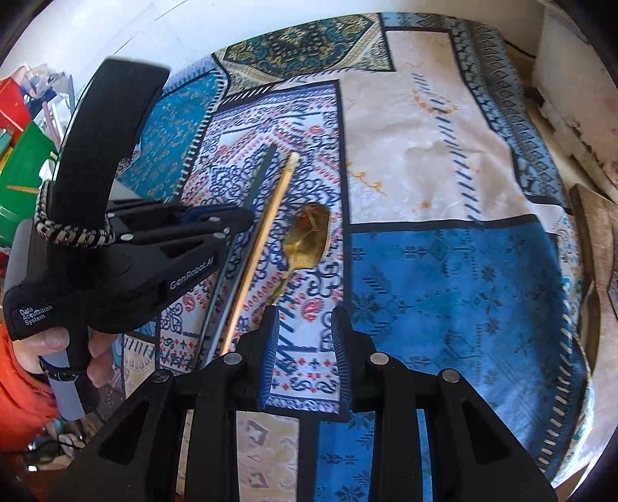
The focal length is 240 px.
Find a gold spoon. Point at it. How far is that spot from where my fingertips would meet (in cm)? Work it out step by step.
Where the fingertips would meet: pixel (304, 320), depth ≈ 12.9 cm
Gold spoon: pixel (309, 236), depth ≈ 16.8 cm
Ahead = object depth - fingertip depth = 16.8 - 12.9 = 3.9 cm
Right of the fingertips ≈ 0.4 cm
Down from the fingertips ≈ -5.0 cm
Total distance = √(ahead² + right² + down²) = √(3.9² + 0.4² + (-5.0)²) = 6.4 cm
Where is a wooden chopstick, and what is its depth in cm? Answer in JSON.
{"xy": [262, 235], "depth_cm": 18.5}
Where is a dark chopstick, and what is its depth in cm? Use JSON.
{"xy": [263, 174], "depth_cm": 21.1}
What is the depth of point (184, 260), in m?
0.10
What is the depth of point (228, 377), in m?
0.07
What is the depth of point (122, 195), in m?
0.21
